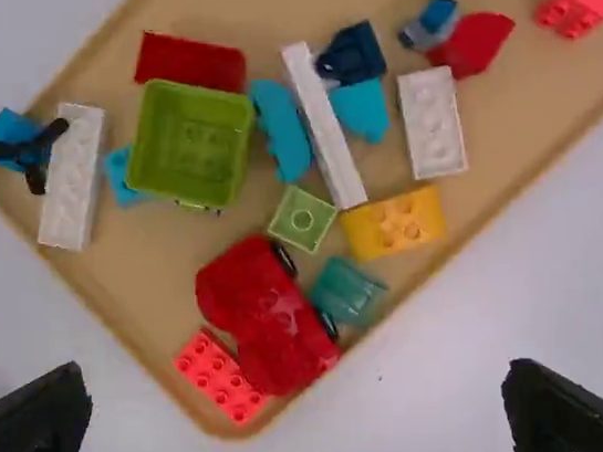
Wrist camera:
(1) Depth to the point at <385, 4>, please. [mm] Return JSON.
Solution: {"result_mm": 275}
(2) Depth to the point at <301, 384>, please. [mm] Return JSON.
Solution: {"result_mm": 267}
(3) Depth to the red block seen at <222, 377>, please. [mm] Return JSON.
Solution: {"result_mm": 283}
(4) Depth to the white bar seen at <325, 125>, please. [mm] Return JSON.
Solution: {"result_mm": 241}
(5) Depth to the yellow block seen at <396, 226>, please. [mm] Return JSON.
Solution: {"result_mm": 261}
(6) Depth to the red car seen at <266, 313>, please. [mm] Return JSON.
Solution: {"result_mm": 262}
